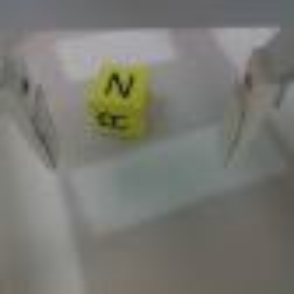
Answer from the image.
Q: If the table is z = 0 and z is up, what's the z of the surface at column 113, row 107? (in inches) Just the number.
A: 1.2
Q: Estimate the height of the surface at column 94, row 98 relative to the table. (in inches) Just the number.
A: 1.3
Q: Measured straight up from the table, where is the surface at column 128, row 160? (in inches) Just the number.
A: 0.0
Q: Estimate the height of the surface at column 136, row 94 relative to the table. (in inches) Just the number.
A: 1.3
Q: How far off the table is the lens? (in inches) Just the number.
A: 8.1
